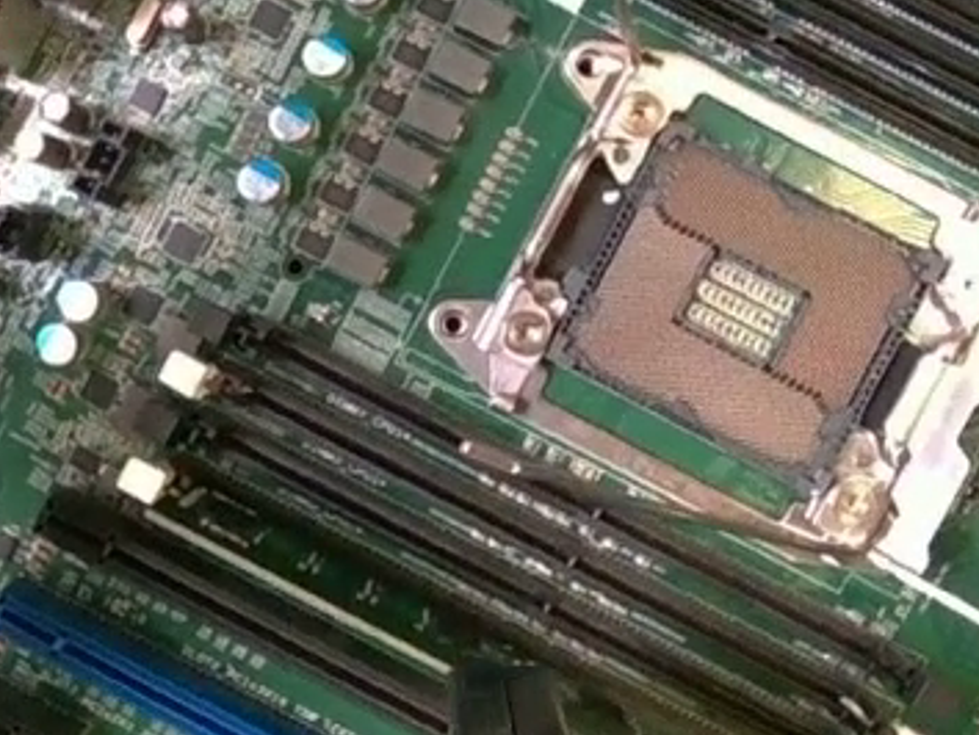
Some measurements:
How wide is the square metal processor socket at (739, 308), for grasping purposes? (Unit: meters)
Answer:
0.058
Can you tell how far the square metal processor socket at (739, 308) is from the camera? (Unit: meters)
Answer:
0.209
